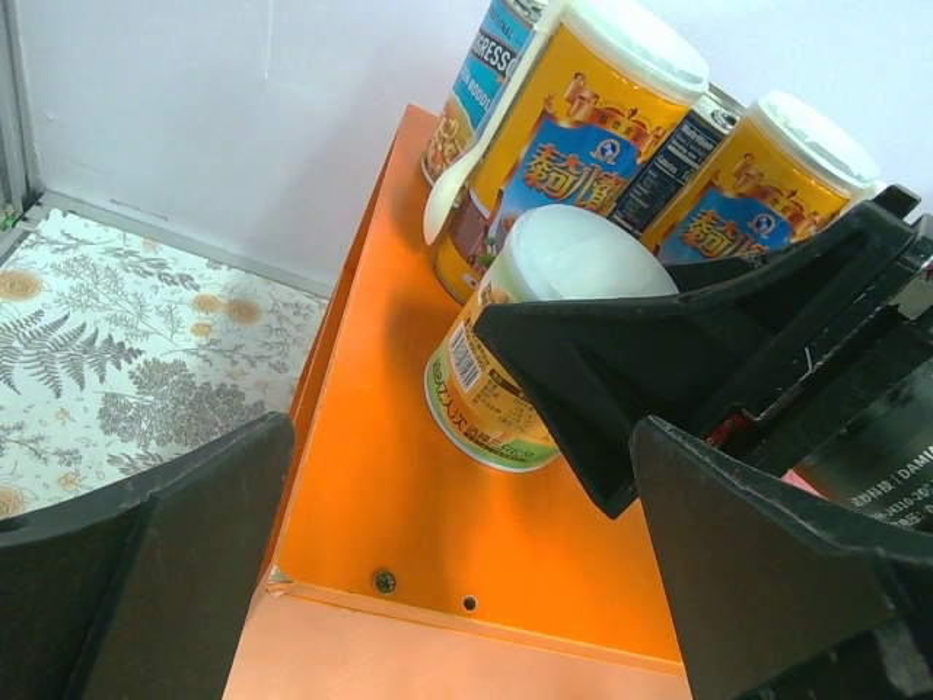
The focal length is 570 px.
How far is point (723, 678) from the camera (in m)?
0.094
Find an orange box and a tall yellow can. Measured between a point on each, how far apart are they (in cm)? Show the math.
Orange box: pixel (561, 576), depth ≈ 22.3 cm
Tall yellow can: pixel (614, 80), depth ≈ 20.8 cm
Offset across the image ≈ 18.9 cm
Depth offset = 22.3 − 20.8 = 1.5 cm
Straight-line distance = √(offset across the image² + depth offset²) = √(18.9² + 1.5²) = 19.0 cm
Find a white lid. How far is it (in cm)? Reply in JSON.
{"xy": [569, 254], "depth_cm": 20.0}
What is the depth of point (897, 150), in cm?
61.0
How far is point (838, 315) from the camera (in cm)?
11.6
